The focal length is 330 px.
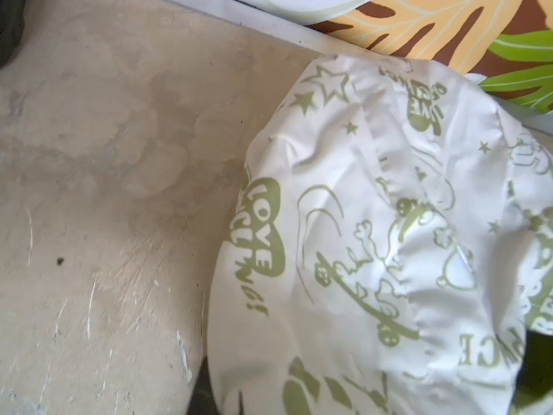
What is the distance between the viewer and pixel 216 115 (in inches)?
8.47

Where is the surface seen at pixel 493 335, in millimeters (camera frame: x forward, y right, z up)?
(194, 108, -61)

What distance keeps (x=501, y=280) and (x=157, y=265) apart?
0.650ft

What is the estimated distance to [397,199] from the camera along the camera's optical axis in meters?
0.198

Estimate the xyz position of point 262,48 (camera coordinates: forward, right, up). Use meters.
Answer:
(0.242, -0.012, 0.112)

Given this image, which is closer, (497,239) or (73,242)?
(73,242)

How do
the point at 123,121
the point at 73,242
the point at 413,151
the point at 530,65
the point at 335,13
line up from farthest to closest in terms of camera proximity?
the point at 530,65
the point at 335,13
the point at 413,151
the point at 123,121
the point at 73,242

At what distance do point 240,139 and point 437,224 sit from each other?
0.126m

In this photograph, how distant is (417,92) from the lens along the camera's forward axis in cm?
21.2

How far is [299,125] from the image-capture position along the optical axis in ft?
0.553

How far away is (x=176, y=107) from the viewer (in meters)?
0.203

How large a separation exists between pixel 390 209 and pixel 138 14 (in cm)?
19.7

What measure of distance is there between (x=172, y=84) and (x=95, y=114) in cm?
5.3

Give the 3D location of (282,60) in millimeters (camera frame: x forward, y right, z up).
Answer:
(248, 3, 105)

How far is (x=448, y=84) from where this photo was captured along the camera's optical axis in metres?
0.221

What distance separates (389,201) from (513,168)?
0.090 metres

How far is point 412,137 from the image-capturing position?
0.209 meters

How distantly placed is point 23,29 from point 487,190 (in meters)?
0.292

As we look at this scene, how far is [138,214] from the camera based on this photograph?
0.181 meters

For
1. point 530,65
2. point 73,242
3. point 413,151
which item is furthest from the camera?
point 530,65

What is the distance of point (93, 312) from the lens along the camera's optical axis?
0.532 feet

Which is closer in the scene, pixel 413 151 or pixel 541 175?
pixel 413 151

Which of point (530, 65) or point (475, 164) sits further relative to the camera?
point (530, 65)
